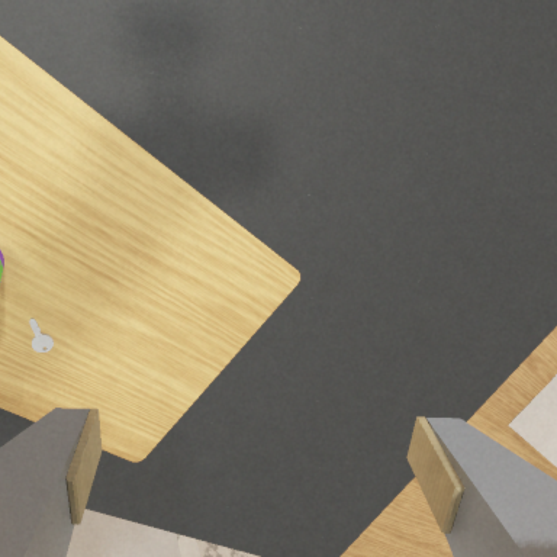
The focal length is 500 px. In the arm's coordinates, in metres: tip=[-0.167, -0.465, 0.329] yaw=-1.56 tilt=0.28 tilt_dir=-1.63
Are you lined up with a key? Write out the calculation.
Key: at (39, 338)
Going straight down, the gripper lands at: (108, 136)
Error right in the picture ≈ -0.073 m
Error up in the picture ≈ -0.177 m
Picture right, in the arm's axes = (cos(yaw), sin(yaw)) = (cos(-1.56), sin(-1.56)) = (0.011, -1.000)
Picture up, in the arm's axes = (-sin(yaw), cos(yaw)) = (1.000, 0.011)
Move = error right × picture right + error up × picture up = -0.073 × (0.011, -1.000) + (-0.177) × (1.000, 0.011) = (-0.178, 0.071) m
New position = tip + move = (-0.167, -0.465) + (-0.178, 0.071) = (-0.345, -0.394) m
Distance to move = √((-0.178)² + 0.071²) = 0.192 m
Lined up (within 0.02 m)? 0.192 ≥ 0.02, so no
